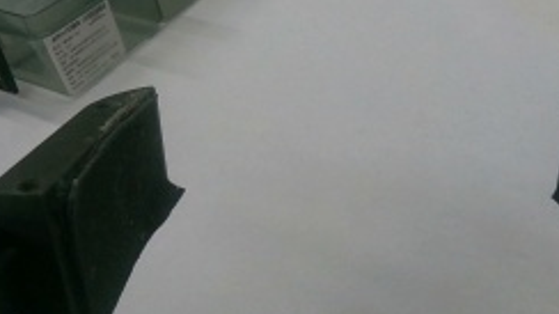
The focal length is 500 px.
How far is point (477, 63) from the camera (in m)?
0.223
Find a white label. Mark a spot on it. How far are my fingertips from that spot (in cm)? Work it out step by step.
Where the fingertips would meet: pixel (366, 152), depth ≈ 11.2 cm
White label: pixel (85, 49), depth ≈ 21.2 cm
Ahead = object depth - fingertip depth = 21.2 - 11.2 = 10.0 cm
Right of the fingertips ≈ -11.2 cm
Down from the fingertips ≈ -3.8 cm
Straight-line distance = √(ahead² + right² + down²) = √(10.0² + (-11.2)² + (-3.8)²) = 15.5 cm
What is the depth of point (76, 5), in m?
0.202
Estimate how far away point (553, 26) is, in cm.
24.0
